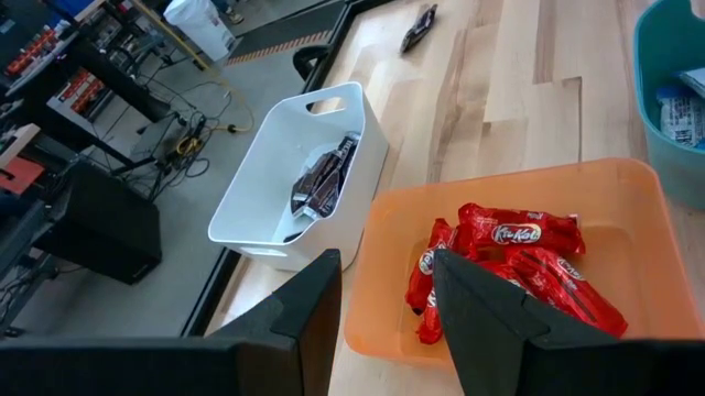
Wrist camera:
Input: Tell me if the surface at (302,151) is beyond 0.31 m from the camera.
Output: Yes.
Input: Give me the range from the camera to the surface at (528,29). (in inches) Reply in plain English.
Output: In this image, the depth of the surface at (528,29) is roughly 16.1 in.
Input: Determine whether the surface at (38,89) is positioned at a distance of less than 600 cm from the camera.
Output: Yes.
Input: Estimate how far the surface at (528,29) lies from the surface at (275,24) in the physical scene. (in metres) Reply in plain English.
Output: The surface at (528,29) lies at a distance from the surface at (275,24) of about 3.653 m.
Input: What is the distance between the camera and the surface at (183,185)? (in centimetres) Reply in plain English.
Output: The surface at (183,185) lies at roughly 262.8 cm from the camera.
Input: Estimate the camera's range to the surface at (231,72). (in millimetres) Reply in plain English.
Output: The surface at (231,72) is at a depth of 3447 mm.
